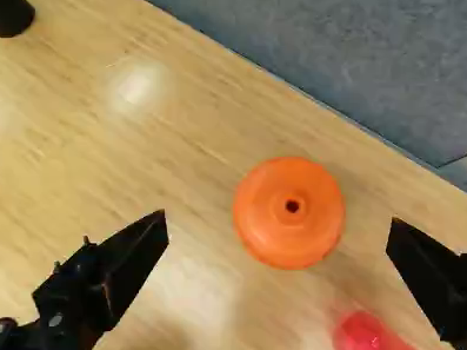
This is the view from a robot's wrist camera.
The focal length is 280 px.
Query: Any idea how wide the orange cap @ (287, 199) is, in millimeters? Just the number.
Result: 67
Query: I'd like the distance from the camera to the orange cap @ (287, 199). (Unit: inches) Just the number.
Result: 6.2
